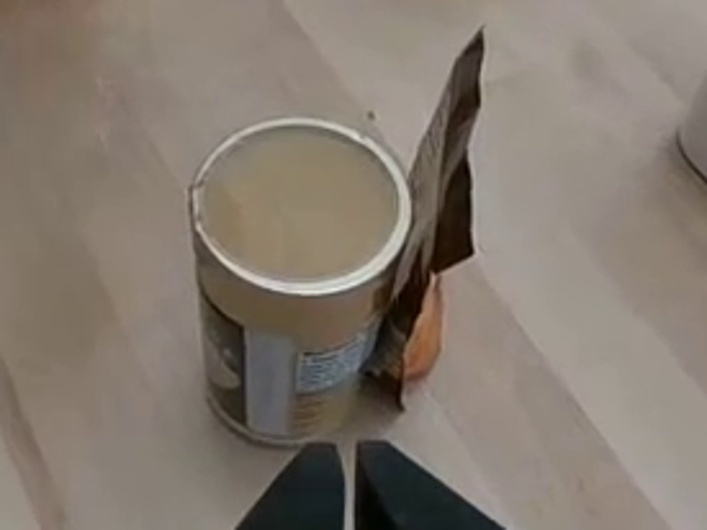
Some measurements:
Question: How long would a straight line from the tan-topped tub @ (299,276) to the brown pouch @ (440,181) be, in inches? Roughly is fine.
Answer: Around 2 inches, point to point.

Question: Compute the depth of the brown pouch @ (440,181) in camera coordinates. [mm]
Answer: It's roughly 233 millimetres from the lens.

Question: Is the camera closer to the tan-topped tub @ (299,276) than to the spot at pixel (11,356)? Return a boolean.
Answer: True

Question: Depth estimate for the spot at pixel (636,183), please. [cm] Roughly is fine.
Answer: That's 38 centimetres.

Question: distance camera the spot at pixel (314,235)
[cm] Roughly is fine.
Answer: Around 22 centimetres.

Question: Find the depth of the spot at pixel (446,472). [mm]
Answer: It's about 301 millimetres away.

